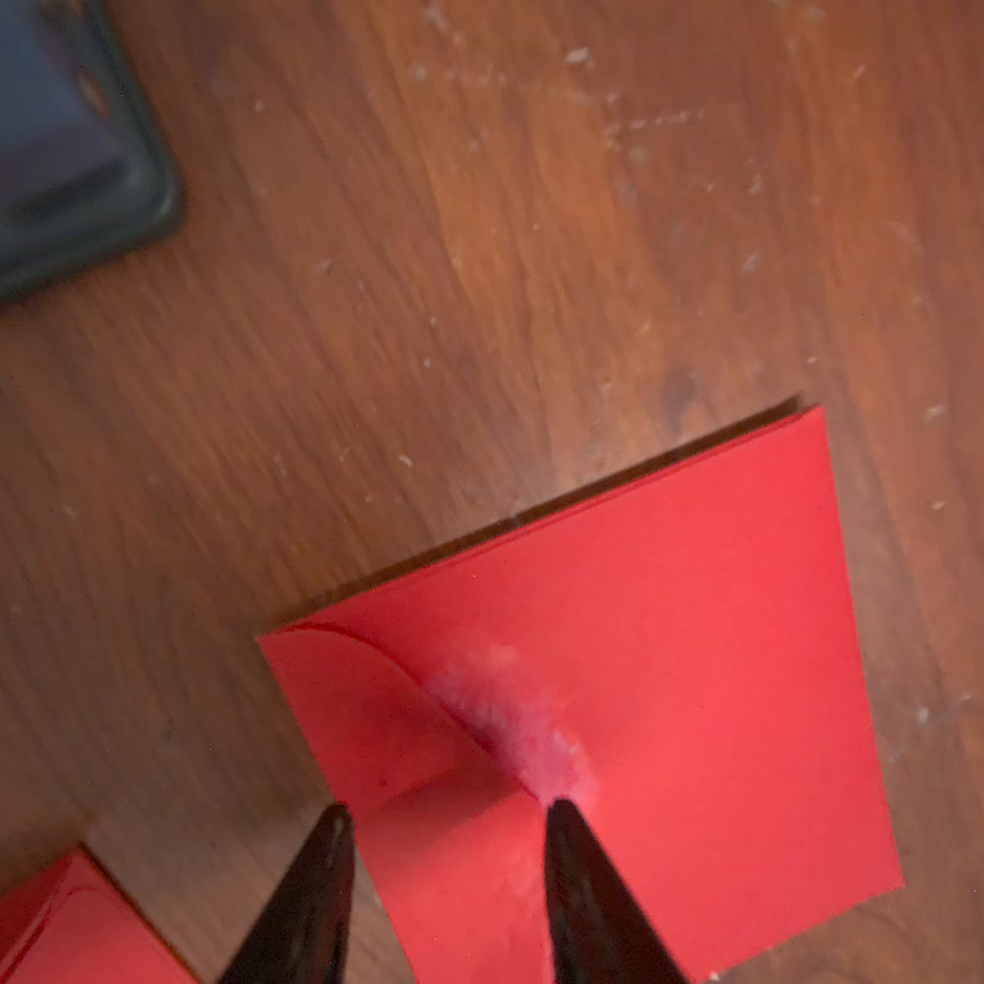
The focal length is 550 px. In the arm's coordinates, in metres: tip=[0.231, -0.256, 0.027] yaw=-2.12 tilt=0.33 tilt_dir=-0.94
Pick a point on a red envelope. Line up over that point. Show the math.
Red envelope: pixel (622, 661)
Where the gripper would land: (449, 788)
Gap right in the image ≈ 0.034 m
Gap up in the image ≈ 0.020 m
Image right, in the arm's axes = (cos(yaw), sin(yaw)) = (cos(-2.12), sin(-2.12)) = (-0.522, -0.853)
Image up, in the arm's axes = (-sin(yaw), cos(yaw)) = (0.853, -0.522)
Move = gap right × image right + gap up × image up = 0.034 × (-0.522, -0.853) + 0.020 × (0.853, -0.522) = (-0.001, -0.039) m
Target = tip + move = (0.231, -0.256) + (-0.001, -0.039) = (0.230, -0.295) m
Distance to move = √((-0.001)² + (-0.039)²) = 0.039 m
Lined up before the move (within 0.02 m)? 0.039 ≥ 0.02, so no
